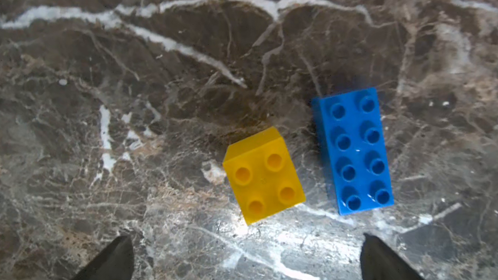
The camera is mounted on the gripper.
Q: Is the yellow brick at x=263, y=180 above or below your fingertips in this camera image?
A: The yellow brick at x=263, y=180 appears above the fingertips in the camera image.
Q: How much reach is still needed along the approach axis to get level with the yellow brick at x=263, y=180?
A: The forward distance from the fingertips along the gripper's axis to the yellow brick at x=263, y=180 is 3.1 centimeters.
